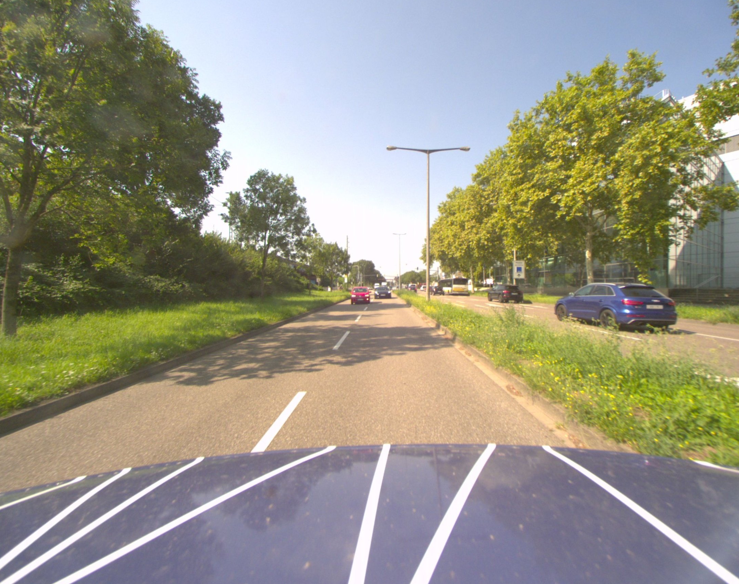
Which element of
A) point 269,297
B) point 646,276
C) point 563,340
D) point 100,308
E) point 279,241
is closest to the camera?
point 563,340

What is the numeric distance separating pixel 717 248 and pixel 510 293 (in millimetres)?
35927

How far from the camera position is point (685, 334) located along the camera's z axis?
25.4ft

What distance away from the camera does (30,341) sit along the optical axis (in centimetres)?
790

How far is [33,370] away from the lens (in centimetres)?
623

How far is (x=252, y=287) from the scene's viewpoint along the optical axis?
25.9 meters

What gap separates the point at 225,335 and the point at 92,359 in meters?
3.34

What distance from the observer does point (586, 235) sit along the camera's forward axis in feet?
78.1

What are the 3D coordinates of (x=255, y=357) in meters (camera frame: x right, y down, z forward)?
(-2.70, 1.58, 7.66)

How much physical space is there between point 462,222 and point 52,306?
116 ft

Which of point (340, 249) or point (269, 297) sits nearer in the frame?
point (269, 297)

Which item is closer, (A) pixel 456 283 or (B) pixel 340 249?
(A) pixel 456 283

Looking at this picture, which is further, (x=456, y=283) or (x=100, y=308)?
(x=456, y=283)

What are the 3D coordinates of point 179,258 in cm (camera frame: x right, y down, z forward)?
(-1162, -206, 1981)

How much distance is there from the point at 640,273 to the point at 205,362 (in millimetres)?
22815

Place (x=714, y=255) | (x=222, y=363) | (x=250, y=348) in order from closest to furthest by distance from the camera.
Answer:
(x=222, y=363)
(x=250, y=348)
(x=714, y=255)

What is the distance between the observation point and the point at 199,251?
2291cm

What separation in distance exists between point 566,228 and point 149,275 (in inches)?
1067

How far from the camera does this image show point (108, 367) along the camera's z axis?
5680 millimetres

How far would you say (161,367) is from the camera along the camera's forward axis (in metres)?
6.43

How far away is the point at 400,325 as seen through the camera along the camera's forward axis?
12.5m

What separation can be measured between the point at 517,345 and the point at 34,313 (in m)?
14.5

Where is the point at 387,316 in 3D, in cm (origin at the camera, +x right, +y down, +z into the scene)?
(98, 126, 1633)
